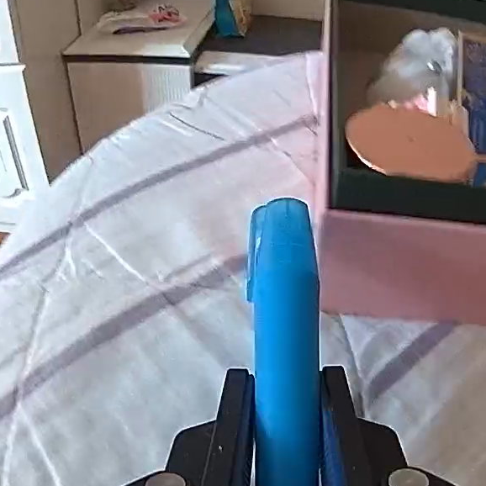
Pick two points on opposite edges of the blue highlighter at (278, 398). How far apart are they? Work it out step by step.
Actual size ~ 1.2 cm
Edges: (255, 399), (319, 398)
Size in the image = sqrt((319 - 255)**2 + (399 - 398)**2) = 64 px
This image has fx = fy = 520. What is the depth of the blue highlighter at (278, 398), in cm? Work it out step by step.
Depth = focal length * actual size / size in the image = 520 * 1.2 / 64 = 9.8 cm
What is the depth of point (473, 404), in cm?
15.3
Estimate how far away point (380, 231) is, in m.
0.15
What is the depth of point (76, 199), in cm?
21.2
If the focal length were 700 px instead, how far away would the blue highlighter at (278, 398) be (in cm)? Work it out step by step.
Depth = focal length * actual size / size in the image = 700 * 1.2 / 64 = 13.1 cm
